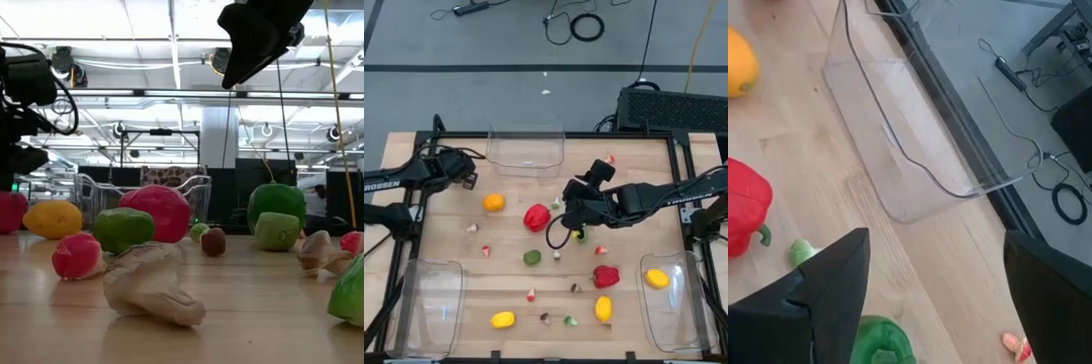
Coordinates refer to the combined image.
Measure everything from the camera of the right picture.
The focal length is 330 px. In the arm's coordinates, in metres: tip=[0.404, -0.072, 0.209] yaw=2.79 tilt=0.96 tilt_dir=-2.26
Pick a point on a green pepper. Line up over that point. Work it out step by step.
Green pepper: at (877, 343)
Spot straight below the gripper: (812, 319)
Error right in the image ≈ 0.036 m
Error up in the image ≈ -0.021 m
Image right, in the arm's axes = (cos(yaw), sin(yaw)) = (cos(2.79), sin(2.79)) = (-0.939, 0.344)
Image up, in the arm's axes = (-sin(yaw), cos(yaw)) = (-0.344, -0.939)
Move = error right × image right + error up × image up = 0.036 × (-0.939, 0.344) + (-0.021) × (-0.344, -0.939) = (-0.027, 0.032) m
Goal = tip + move = (0.404, -0.072) + (-0.027, 0.032) = (0.377, -0.040) m
Length of the move = √((-0.027)² + 0.032²) = 0.042 m
Lined up before the move (within 0.02 m)? 0.042 ≥ 0.02, so no
